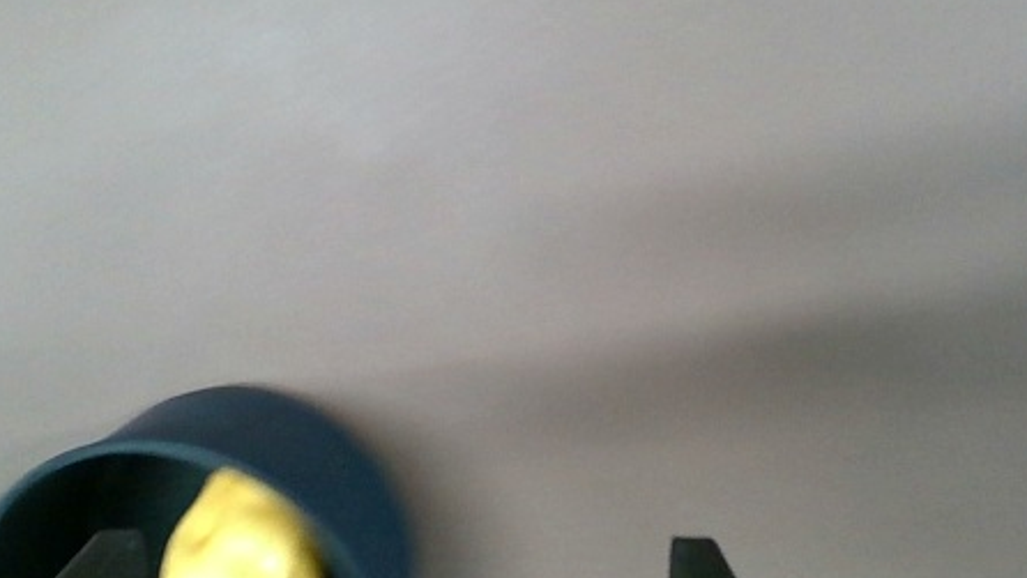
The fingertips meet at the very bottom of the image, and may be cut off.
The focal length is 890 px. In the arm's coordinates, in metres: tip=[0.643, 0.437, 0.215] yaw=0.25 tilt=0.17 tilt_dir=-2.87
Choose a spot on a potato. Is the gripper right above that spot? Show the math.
Potato: pixel (245, 567)
Going straight down, the gripper lands at: (533, 313)
Gap right in the image ≈ -0.108 m
Gap up in the image ≈ -0.093 m
Image right, in the arm's axes = (cos(yaw), sin(yaw)) = (cos(0.25), sin(0.25)) = (0.969, 0.247)
Image up, in the arm's axes = (-sin(yaw), cos(yaw)) = (-0.247, 0.969)
Move = gap right × image right + gap up × image up = -0.108 × (0.969, 0.247) + (-0.093) × (-0.247, 0.969) = (-0.082, -0.117) m
New position = tip + move = (0.643, 0.437) + (-0.082, -0.117) = (0.561, 0.320) m
Distance to move = √((-0.082)² + (-0.117)²) = 0.143 m
Lined up (within 0.02 m)? 0.143 ≥ 0.02, so no
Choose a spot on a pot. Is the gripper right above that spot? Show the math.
Pot: pixel (355, 533)
Going straight down, the gripper lands at: (533, 313)
Gap right in the image ≈ -0.061 m
Gap up in the image ≈ -0.074 m
Image right, in the arm's axes = (cos(yaw), sin(yaw)) = (cos(0.25), sin(0.25)) = (0.969, 0.247)
Image up, in the arm's axes = (-sin(yaw), cos(yaw)) = (-0.247, 0.969)
Move = gap right × image right + gap up × image up = -0.061 × (0.969, 0.247) + (-0.074) × (-0.247, 0.969) = (-0.041, -0.087) m
New position = tip + move = (0.643, 0.437) + (-0.041, -0.087) = (0.602, 0.350) m
Distance to move = √((-0.041)² + (-0.087)²) = 0.096 m
Lined up (within 0.02 m)? 0.096 ≥ 0.02, so no
